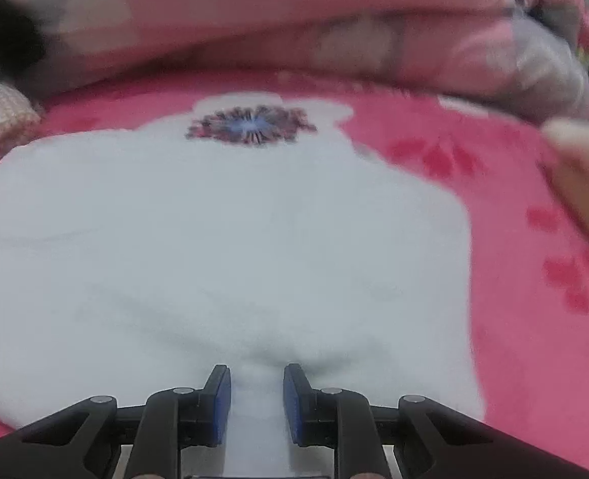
When pixel (189, 118) and pixel (174, 367) are compared by camera distance, the farther is pixel (189, 118).
Looking at pixel (549, 279) and pixel (112, 60), the one further back is pixel (112, 60).
Taking depth into account, pixel (235, 167) and pixel (549, 279) are eleven inches apart.
Relative to the camera, pixel (210, 257) sits at a depth of nine inches.
